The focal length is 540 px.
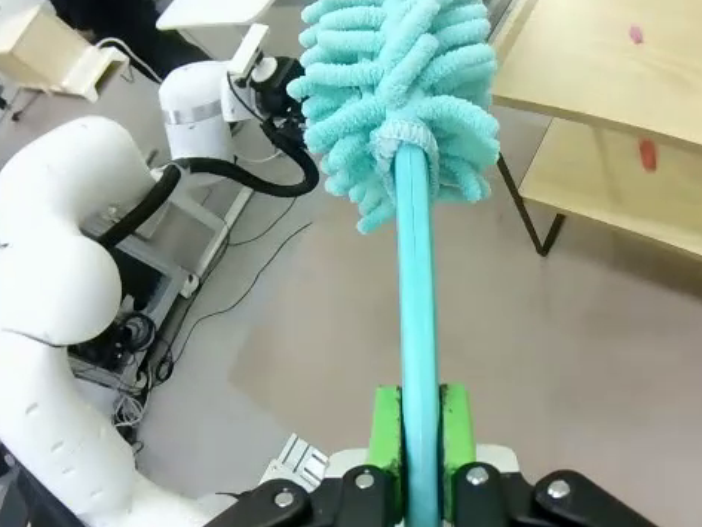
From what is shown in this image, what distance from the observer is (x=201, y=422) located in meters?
2.02

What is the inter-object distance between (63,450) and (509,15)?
0.61 m

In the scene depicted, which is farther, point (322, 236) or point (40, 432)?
point (322, 236)

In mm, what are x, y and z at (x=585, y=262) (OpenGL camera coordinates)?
(311, 2, -666)

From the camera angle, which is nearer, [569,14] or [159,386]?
[569,14]

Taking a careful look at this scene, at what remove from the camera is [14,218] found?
47.0 centimetres

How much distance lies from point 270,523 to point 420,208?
0.09 m

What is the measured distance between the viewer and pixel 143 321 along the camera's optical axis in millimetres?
2164

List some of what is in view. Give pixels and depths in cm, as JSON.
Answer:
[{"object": "fluffy duster", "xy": [398, 54], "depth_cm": 14.9}, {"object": "shelf", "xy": [690, 79], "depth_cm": 33.7}]

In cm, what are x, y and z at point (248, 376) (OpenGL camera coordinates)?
(-17.2, -18.7, -87.0)

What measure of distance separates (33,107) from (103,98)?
66.2cm

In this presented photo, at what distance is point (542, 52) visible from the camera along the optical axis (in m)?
0.42

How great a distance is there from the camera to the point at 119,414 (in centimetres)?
216.4

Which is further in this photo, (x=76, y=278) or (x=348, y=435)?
(x=348, y=435)

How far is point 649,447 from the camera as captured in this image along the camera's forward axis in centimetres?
53.7

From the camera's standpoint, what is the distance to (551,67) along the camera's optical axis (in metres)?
0.41

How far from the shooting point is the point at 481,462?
0.11 m

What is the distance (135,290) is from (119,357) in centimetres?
29.6
